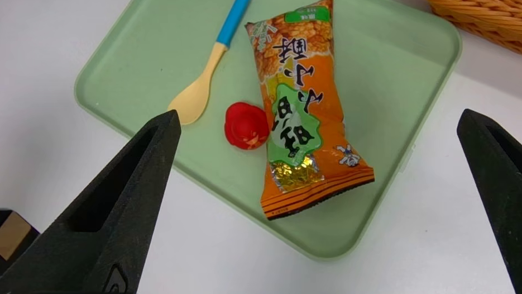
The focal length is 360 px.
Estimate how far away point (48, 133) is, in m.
0.443
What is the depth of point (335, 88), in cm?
34.8
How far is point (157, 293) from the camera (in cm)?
35.8
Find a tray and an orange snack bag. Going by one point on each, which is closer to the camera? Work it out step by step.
Tray: pixel (396, 43), depth ~ 37.7 cm
Orange snack bag: pixel (317, 167), depth ~ 31.0 cm
Compare the depths: 31.0 < 37.7
Closer: orange snack bag
